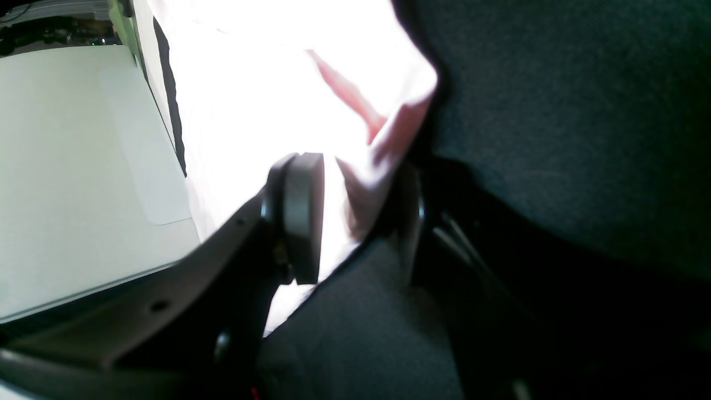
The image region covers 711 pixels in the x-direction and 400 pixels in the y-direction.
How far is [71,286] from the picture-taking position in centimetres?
62.5

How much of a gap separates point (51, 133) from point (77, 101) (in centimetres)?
9.1

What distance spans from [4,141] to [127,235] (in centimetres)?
30.7

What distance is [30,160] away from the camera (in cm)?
63.2

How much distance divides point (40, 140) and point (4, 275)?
28.4cm

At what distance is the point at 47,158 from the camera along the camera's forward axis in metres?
0.64

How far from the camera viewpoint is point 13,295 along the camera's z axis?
22.93 inches

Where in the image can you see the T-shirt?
(382, 138)

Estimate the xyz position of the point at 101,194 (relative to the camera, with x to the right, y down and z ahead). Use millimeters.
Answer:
(-567, -13, 671)

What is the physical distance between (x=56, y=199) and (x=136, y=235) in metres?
0.17

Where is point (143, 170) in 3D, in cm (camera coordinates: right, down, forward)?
(-50.2, -7.0, 71.2)

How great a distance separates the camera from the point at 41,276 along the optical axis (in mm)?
606

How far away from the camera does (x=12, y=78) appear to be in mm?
657

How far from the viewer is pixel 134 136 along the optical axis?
71.8 centimetres

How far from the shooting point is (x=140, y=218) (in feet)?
2.27
